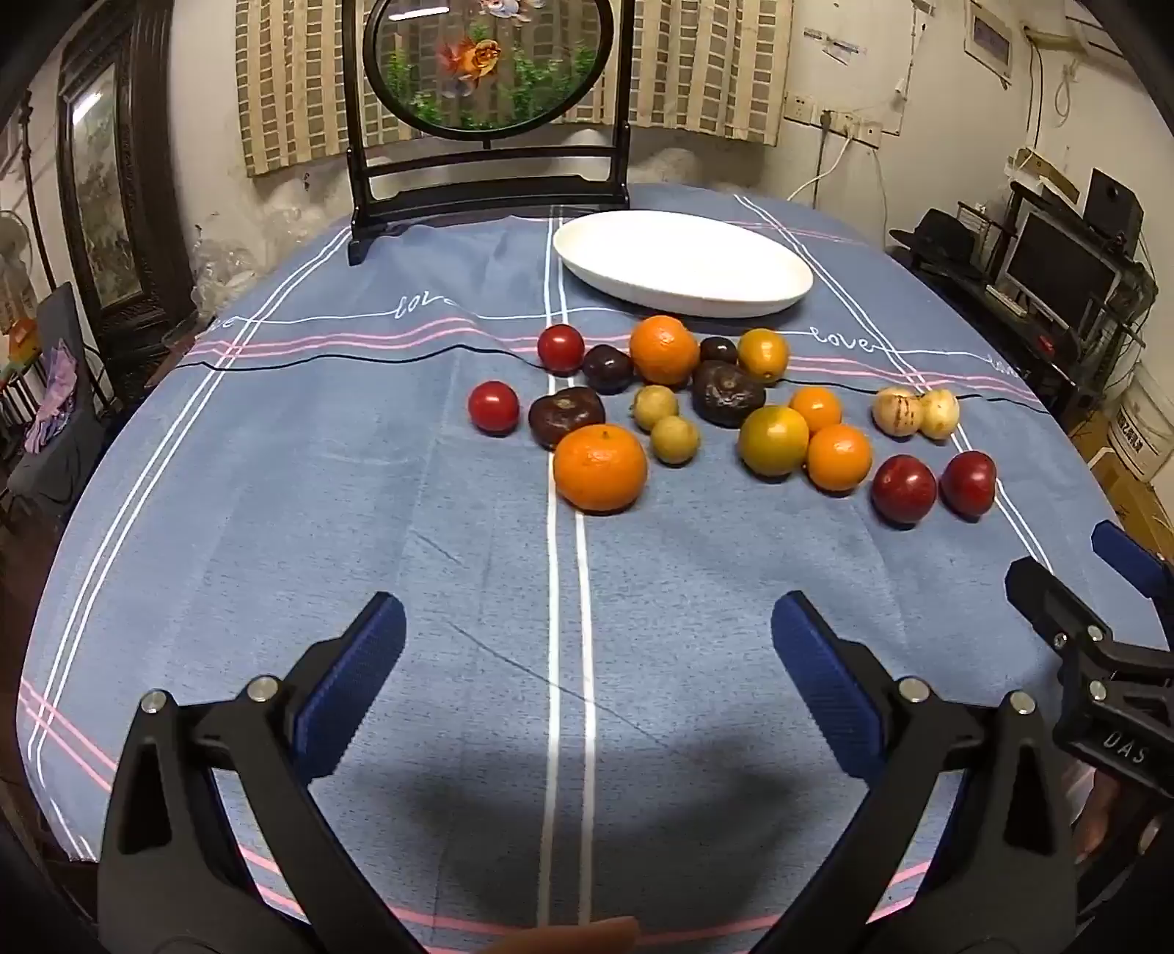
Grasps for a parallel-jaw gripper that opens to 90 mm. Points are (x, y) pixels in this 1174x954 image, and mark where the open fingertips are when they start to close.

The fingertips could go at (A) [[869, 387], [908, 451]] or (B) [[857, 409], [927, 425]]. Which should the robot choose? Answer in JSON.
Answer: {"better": "A", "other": "blocked"}

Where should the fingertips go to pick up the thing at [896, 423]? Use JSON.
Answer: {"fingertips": [[860, 390], [928, 447]]}

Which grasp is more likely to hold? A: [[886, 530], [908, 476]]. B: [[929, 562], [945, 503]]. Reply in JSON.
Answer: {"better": "A", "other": "misses"}

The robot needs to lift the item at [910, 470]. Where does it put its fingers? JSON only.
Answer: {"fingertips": [[890, 453], [900, 553]]}

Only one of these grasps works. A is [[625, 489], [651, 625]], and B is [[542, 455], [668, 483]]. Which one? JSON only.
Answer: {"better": "B", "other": "finger_hits_object"}

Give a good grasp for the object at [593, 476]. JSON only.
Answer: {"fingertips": [[535, 500], [657, 462]]}

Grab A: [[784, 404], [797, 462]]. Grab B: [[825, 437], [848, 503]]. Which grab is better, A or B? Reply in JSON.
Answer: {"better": "B", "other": "finger_hits_object"}

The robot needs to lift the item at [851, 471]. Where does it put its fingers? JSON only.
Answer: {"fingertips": [[811, 427], [816, 502]]}

